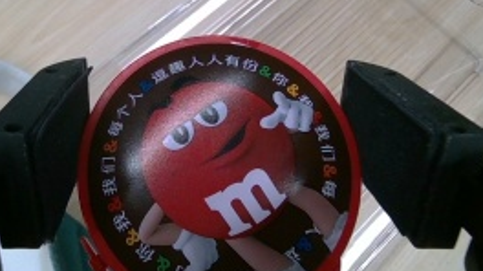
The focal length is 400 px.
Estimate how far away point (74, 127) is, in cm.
8.8
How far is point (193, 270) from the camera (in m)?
0.071
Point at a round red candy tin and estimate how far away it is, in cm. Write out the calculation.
Pixel: (220, 165)
Endpoints: (79, 171), (359, 171)
Span in pixels = 359 - 79 = 280 px
Actual span ≈ 5.4 cm
Depth = focal length × actual span / span in pixels = 400 × 5.4 / 280 = 7.7 cm
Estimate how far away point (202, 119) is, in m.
0.078
